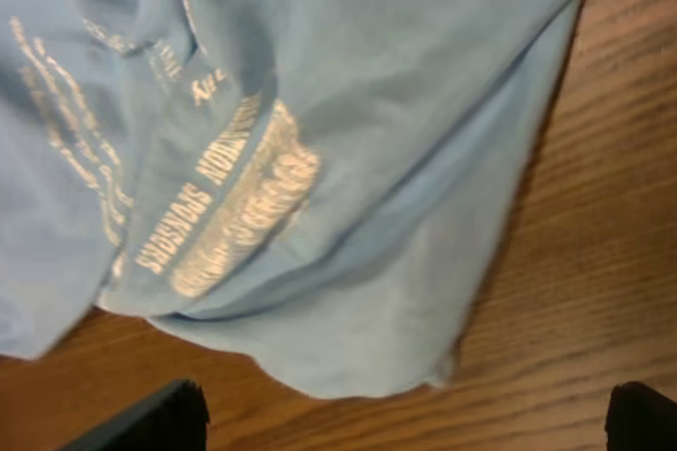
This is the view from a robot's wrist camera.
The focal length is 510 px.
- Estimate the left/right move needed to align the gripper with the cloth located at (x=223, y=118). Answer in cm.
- From here, 7.5 centimeters to the left.
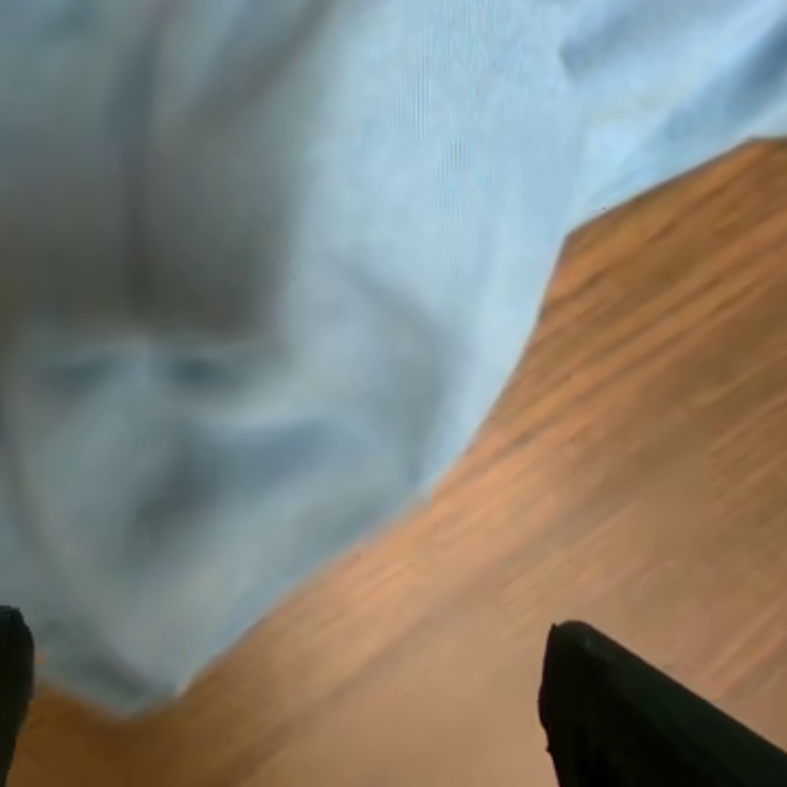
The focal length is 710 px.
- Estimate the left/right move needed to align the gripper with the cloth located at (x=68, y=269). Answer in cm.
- From here, 5.6 centimeters to the left.
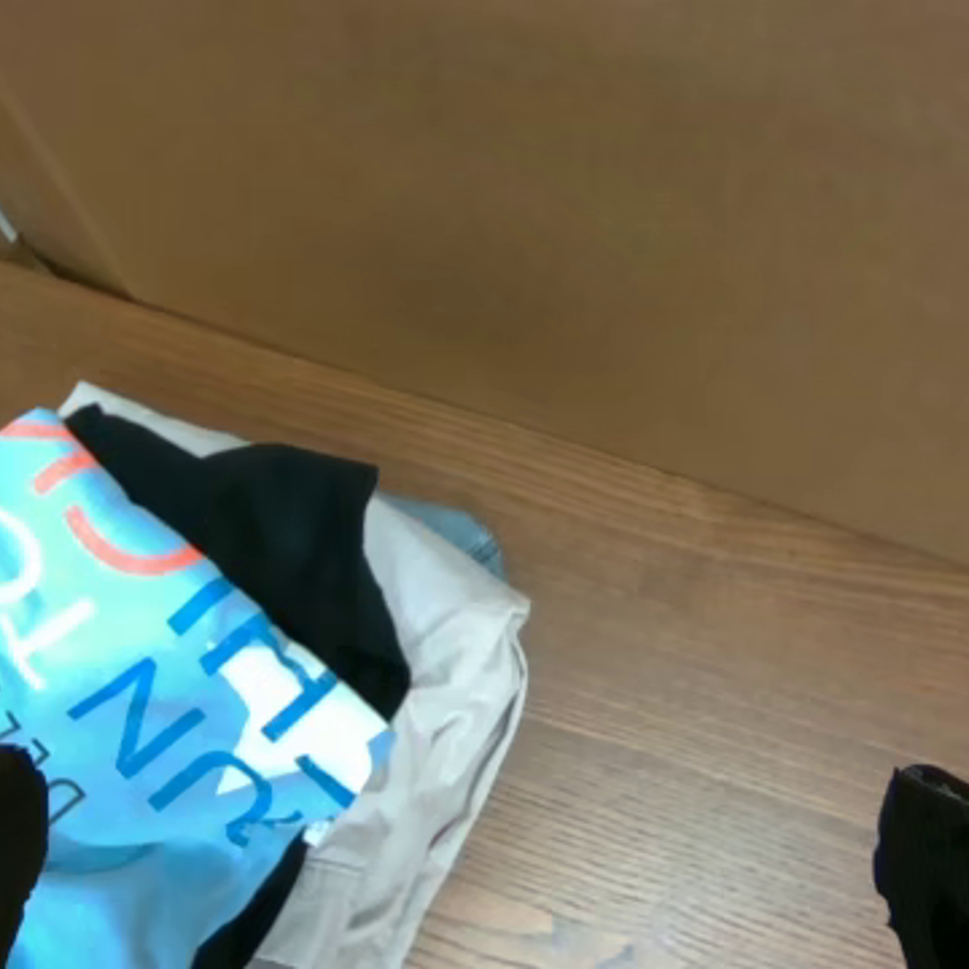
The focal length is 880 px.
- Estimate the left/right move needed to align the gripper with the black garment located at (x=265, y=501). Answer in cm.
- From here, 9.0 centimeters to the left.
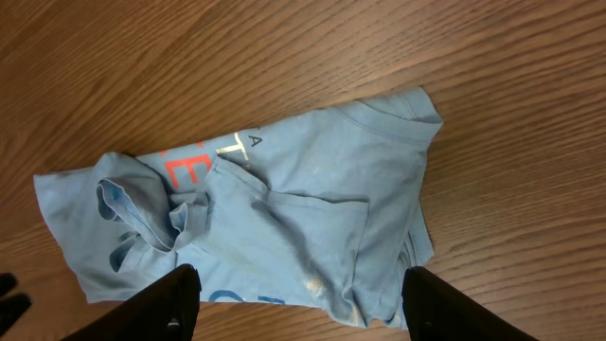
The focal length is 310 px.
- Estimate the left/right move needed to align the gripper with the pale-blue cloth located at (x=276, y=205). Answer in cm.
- From here, 2.4 centimeters to the left.
